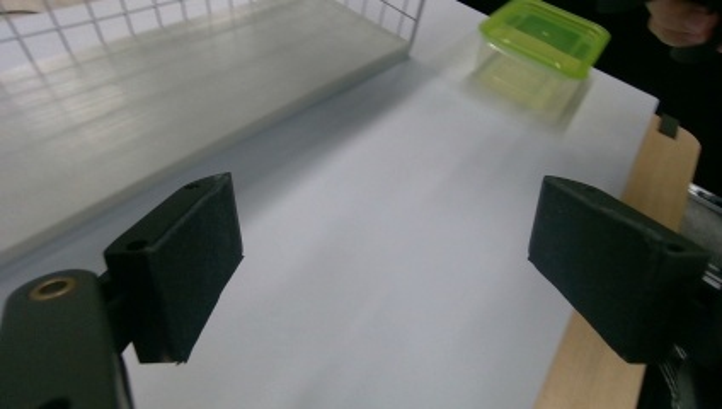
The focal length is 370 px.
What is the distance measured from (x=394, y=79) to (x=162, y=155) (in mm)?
228

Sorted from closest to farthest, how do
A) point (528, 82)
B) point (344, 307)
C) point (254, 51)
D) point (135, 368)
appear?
point (135, 368), point (344, 307), point (254, 51), point (528, 82)

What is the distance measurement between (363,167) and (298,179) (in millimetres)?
51

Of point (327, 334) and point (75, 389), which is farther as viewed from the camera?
point (327, 334)

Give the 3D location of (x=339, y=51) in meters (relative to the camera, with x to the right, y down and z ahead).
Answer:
(-0.021, -0.147, 0.354)

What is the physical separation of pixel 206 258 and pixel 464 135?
0.287 m

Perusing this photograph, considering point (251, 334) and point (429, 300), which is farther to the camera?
point (429, 300)

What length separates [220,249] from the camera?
0.302 ft

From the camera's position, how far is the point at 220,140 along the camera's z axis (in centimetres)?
25.7

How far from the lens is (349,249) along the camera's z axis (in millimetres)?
237

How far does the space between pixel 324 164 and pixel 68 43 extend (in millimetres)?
233

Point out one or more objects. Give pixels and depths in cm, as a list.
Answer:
- green container [545, 33]: 41.9 cm

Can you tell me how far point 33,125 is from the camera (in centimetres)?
23.7

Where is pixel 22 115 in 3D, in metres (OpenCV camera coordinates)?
(-0.222, -0.059, 0.241)

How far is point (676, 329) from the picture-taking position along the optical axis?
7.3 cm

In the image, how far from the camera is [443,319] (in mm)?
218

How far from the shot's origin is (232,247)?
9.8 centimetres

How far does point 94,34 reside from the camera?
312 millimetres
